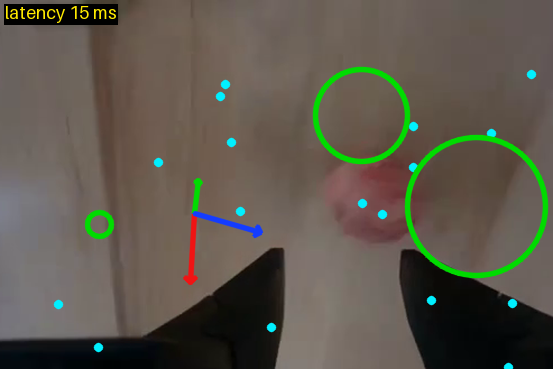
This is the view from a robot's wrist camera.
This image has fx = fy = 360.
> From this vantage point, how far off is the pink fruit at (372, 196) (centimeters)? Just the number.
11.4
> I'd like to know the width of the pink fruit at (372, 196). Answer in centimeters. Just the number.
3.2
